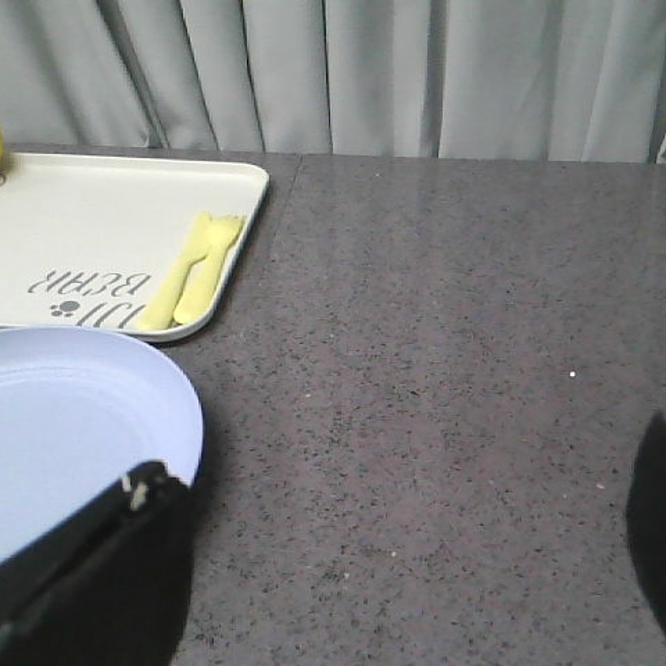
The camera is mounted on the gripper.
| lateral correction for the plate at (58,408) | left |
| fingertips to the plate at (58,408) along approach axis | 27cm |
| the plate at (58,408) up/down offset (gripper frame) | 13cm down |
